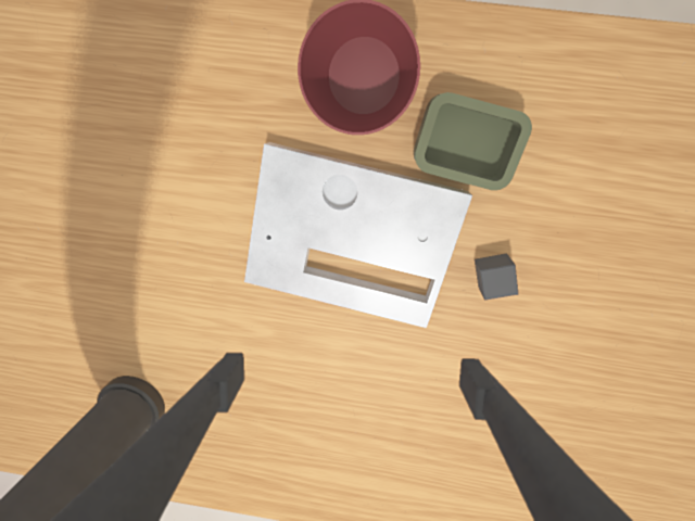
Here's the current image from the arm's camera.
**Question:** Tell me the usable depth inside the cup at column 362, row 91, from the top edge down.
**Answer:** 68 millimeters

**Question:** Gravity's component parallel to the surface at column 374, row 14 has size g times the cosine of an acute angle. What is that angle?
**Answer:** 8 deg

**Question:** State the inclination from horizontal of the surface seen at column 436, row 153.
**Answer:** 0 deg

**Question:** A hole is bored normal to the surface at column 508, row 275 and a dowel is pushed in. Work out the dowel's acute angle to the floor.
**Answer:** 90 deg

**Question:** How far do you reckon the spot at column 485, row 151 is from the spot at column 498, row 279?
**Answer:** 130 millimeters

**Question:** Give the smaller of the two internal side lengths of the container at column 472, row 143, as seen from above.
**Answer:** 55 millimeters

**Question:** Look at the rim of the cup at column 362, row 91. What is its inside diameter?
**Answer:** 95 millimeters

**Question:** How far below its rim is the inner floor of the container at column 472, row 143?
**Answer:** 27 millimeters

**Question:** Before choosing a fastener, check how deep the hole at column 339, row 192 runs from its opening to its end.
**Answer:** 9 millimeters

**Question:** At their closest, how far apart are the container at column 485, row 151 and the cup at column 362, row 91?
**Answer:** 22 millimeters

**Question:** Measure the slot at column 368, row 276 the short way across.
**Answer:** 31 millimeters

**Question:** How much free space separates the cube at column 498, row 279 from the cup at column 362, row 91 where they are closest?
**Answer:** 175 millimeters

